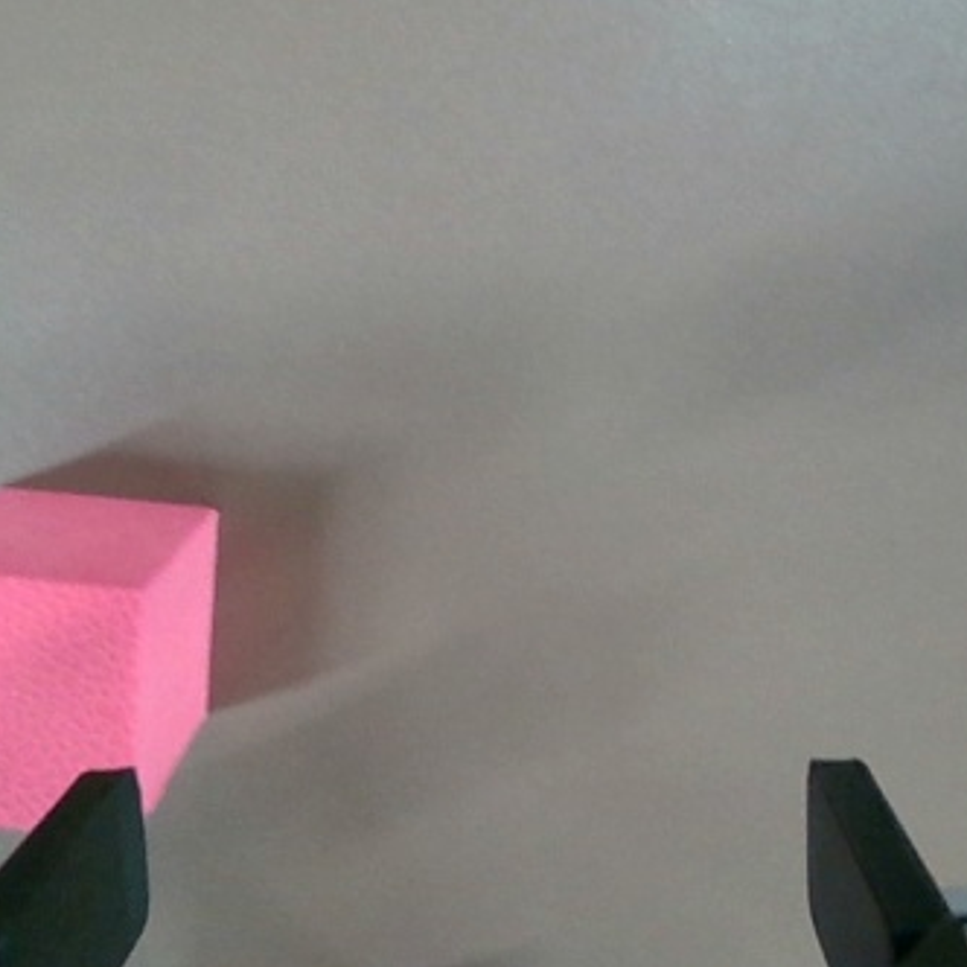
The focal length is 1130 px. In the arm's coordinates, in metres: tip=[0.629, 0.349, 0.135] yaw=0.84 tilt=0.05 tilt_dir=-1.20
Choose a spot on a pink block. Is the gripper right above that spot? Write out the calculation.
Pink block: at (36, 630)
Spot straight below the gripper: (517, 515)
Error right in the picture ~ -0.101 m
Error up in the picture ~ -0.006 m
Picture right, in the arm's axes = (cos(yaw), sin(yaw)) = (cos(0.84), sin(0.84)) = (0.667, 0.745)
Picture up, in the arm's axes = (-sin(yaw), cos(yaw)) = (-0.745, 0.667)
Move = error right * picture right + error up * picture up = -0.101 * (0.667, 0.745) + (-0.006) * (-0.745, 0.667) = (-0.063, -0.079) m
Target = tip + move = (0.629, 0.349) + (-0.063, -0.079) = (0.566, 0.270) m
Distance to move = sqrt((-0.063)**2 + (-0.079)**2) = 0.101 m
Lined up (within 0.02 m)? 0.101 >= 0.02, so no
